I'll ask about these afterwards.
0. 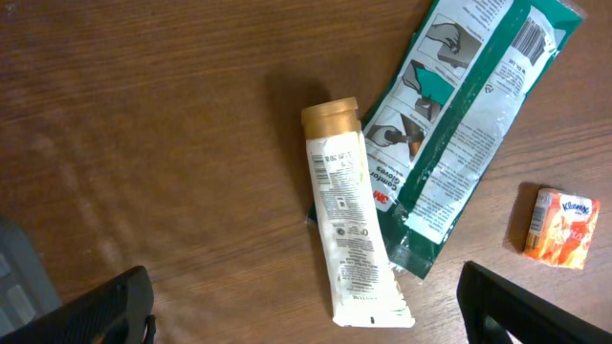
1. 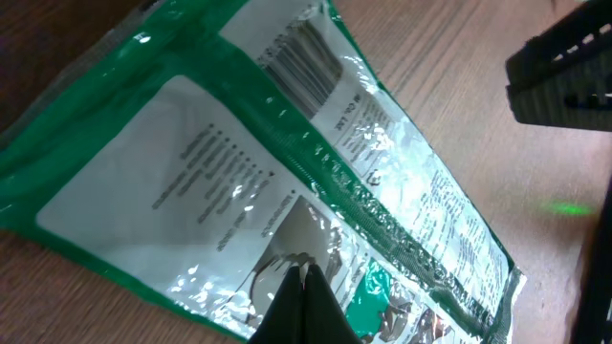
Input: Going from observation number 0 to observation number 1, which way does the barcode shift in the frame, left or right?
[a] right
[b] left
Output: b
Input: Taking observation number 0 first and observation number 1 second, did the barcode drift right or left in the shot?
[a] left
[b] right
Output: a
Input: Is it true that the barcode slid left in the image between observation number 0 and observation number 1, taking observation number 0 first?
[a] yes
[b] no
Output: a
